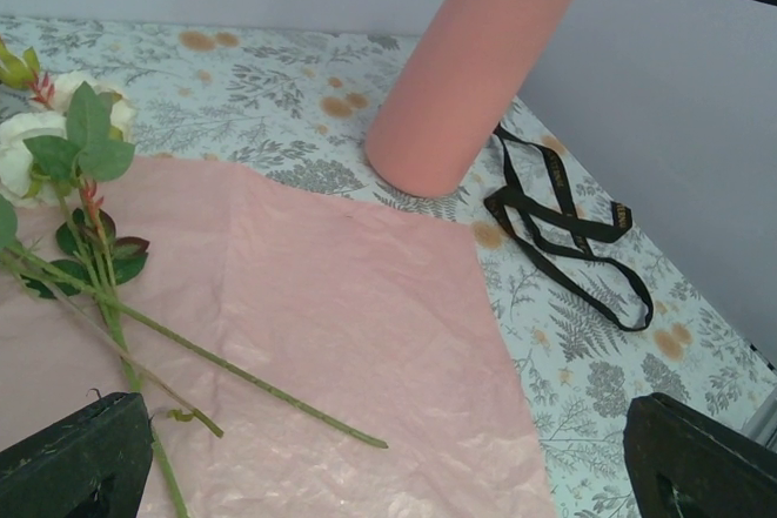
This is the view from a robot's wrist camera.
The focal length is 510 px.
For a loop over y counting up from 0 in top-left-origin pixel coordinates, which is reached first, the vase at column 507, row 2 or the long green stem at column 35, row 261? the vase
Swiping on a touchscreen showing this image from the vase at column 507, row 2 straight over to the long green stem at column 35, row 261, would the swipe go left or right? left
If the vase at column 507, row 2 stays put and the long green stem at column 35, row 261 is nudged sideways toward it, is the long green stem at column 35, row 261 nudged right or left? right
